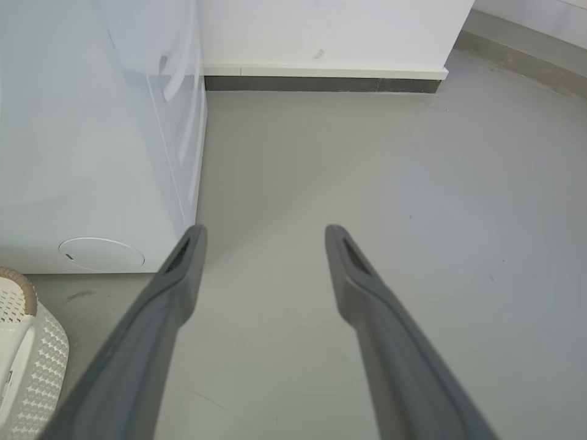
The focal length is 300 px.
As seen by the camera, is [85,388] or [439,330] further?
[439,330]

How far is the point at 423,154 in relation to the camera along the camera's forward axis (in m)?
0.769

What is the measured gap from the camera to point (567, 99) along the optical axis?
1007mm

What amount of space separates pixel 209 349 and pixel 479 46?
1338mm

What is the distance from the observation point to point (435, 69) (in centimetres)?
87.7

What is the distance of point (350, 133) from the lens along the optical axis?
0.793 meters

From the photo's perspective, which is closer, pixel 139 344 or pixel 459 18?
pixel 139 344

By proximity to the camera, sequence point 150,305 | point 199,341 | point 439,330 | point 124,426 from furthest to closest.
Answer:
point 439,330 > point 199,341 > point 150,305 > point 124,426

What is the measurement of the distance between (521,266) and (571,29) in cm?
111.6

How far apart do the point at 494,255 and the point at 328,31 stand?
2.085ft

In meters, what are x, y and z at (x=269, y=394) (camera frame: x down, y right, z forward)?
(0.246, -0.033, 0.424)

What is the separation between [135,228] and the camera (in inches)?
14.49

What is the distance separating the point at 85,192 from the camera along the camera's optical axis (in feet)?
0.999

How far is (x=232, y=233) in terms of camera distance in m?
0.575

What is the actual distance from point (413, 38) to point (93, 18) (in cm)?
83.2

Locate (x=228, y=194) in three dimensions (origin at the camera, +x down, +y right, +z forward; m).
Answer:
(-0.055, -0.138, 0.631)

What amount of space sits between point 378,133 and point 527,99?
55.5 cm

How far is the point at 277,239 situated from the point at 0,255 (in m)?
0.436

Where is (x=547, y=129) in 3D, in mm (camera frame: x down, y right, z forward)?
(-253, 710, 892)

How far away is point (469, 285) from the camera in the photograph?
566 mm

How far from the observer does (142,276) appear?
495mm

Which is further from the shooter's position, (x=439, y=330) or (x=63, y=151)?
(x=439, y=330)

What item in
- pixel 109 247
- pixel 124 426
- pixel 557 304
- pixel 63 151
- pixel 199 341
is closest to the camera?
pixel 124 426
